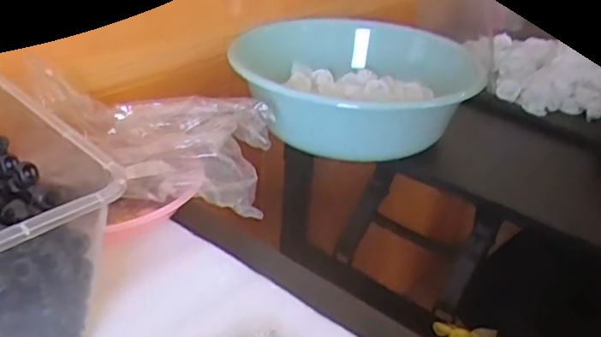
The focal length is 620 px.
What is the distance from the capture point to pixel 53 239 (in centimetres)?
38.6

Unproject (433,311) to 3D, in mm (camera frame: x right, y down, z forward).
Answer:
(171, 184, 790)

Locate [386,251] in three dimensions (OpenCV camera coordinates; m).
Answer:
(0.188, 0.180, 1.345)

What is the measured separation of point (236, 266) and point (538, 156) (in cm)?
49.1

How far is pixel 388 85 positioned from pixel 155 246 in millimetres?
360

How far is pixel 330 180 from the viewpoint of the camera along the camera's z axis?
42.22 inches

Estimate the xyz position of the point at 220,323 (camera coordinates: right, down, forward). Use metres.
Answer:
(-0.059, 0.114, 0.451)

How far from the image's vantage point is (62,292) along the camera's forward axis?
0.377 m

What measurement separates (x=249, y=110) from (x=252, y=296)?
0.197 m

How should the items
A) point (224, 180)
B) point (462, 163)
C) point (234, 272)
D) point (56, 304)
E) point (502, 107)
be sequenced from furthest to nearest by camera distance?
point (462, 163) > point (502, 107) > point (224, 180) > point (234, 272) > point (56, 304)

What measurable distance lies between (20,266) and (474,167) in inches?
29.29

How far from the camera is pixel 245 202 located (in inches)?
21.74

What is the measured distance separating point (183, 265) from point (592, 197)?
51.0cm

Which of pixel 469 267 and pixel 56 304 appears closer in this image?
pixel 56 304

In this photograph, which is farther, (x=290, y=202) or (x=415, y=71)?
(x=290, y=202)

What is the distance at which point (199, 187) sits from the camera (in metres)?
0.544

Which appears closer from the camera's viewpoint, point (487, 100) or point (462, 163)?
point (487, 100)

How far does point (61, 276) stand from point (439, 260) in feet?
1.727

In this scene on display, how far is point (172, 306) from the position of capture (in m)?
0.464

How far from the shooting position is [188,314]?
45.9 centimetres

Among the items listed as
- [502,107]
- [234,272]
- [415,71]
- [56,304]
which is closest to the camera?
[56,304]

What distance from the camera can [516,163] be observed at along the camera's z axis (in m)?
0.872

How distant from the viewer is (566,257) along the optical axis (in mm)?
899
